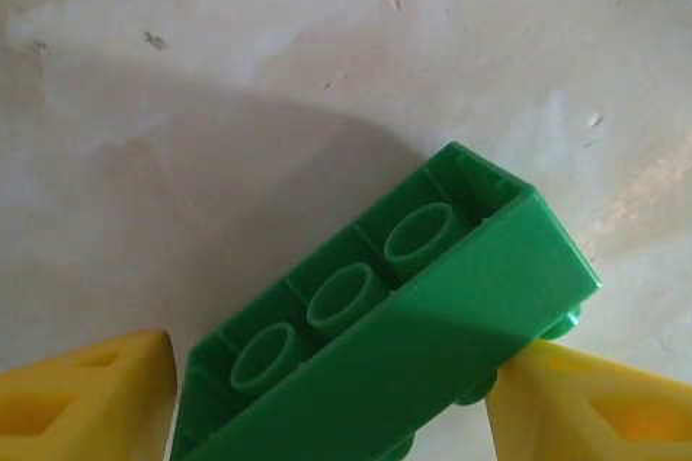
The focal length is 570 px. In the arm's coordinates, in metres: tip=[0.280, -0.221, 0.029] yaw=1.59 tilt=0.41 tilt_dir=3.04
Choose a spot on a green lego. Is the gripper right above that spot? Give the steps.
Green lego: pixel (380, 368)
Spot straight below the gripper: (331, 361)
Gap right in the picture ≈ 0.006 m
Gap up in the picture ≈ 0.006 m
Picture right, in the arm's axes = (cos(yaw), sin(yaw)) = (cos(1.59), sin(1.59)) = (-0.019, 1.000)
Picture up, in the arm's axes = (-sin(yaw), cos(yaw)) = (-1.000, -0.019)
Move = gap right × picture right + gap up × picture up = 0.006 × (-0.019, 1.000) + 0.006 × (-1.000, -0.019) = (-0.006, 0.006) m
Target = tip + move = (0.280, -0.221) + (-0.006, 0.006) = (0.274, -0.215) m
Distance to move = √((-0.006)² + 0.006²) = 0.008 m
Lined up (within 0.02 m)? 0.008 < 0.02, so yes
